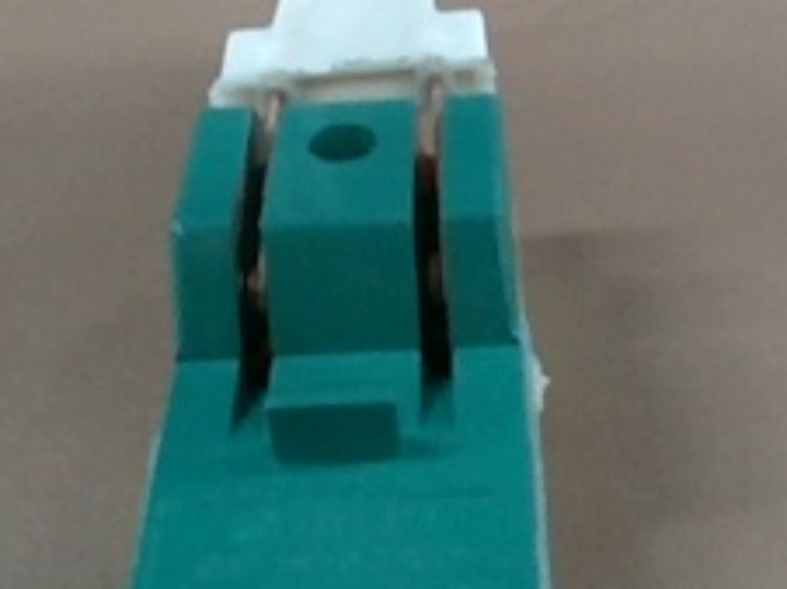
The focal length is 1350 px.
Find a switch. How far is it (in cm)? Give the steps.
Position in the image: (349, 576)
Edge pixels: (140, 518), (544, 499)
Size in the image = √((544 − 140)² + (518 − 499)²) = 404 px
True size ≈ 4.3 cm
Depth = focal length × true size ÷ size in the image = 1350 × 4.3 ÷ 404 = 14.4 cm
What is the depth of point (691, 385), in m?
0.201
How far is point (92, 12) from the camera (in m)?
0.302
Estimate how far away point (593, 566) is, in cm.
17.6
